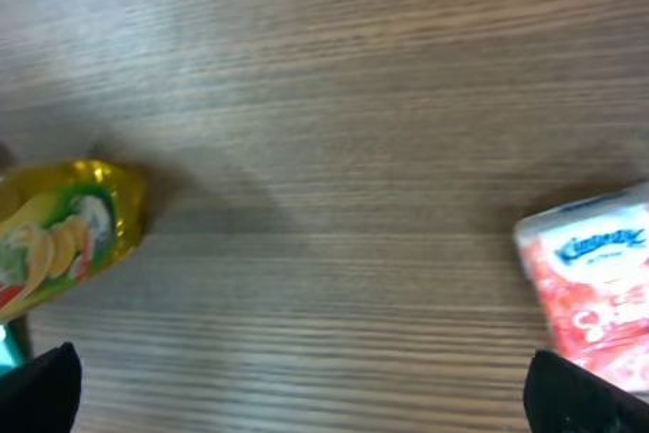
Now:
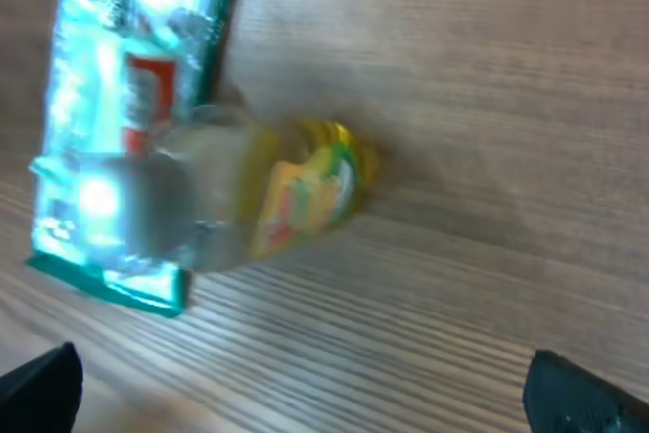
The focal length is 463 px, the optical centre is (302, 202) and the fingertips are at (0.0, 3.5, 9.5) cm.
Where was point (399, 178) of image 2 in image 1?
[166, 192]
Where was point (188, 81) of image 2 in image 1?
out of view
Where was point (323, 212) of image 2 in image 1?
[75, 253]
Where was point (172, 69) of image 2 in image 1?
out of view
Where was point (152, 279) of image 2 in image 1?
out of view
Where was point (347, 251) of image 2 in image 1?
[147, 273]
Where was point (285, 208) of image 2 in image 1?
out of view
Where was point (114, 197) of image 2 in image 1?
out of view
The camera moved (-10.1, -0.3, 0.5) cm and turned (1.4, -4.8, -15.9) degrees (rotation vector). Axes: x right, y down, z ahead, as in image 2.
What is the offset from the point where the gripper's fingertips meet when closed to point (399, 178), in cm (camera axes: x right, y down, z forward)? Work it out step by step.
In image 1: (166, 192)
Lens distortion: small
With the camera's turn undone = (166, 192) rotated by (-1.4, 4.8, 15.9) degrees = (213, 172)
Parallax in x = 213 − 399 = -186 px
Pixels from centre = 213 − 302 = -89 px
Depth = (focal length × move right − pixels from centre × move ahead) / parallax = (463 × (-10.1) − (-89) × 0.5) / (-186) = (-4676.3 − (-44.5)) / (-186) = -4631.8 / (-186) = 24.9 cm
Right of the camera = (x − centre x) × depth / focal length = (399 − 302) × 24.9 / 463 = 5.2 cm
Down from the camera = (y − centre y) × depth / focal length = (178 − 202) × 24.9 / 463 = -1.3 cm
Offset = (right, down, depth) − fingertips = (5.2, -1.3, 24.9) − (0.0, 3.5, 9.5) = (5.2, -4.8, 15.4) cm
Is that point where the fingertips would close? no
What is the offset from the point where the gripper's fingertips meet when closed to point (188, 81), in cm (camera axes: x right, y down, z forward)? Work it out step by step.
In image 1: out of view, so can't triangulate
Depth by eye ≈ 27.8 cm
Right of the camera = (x − centre x) × depth / focal length = (188 − 302) × 27.8 / 463 = -6.8 cm
Down from the camera = (y − centre y) × depth / focal length = (81 − 202) × 27.8 / 463 = -7.3 cm
Offset = (right, down, depth) − fingertips = (-6.8, -7.3, 27.8) − (0.0, 3.5, 9.5) = (-6.8, -10.8, 18.3) cm
Is that point where the fingertips would close? no
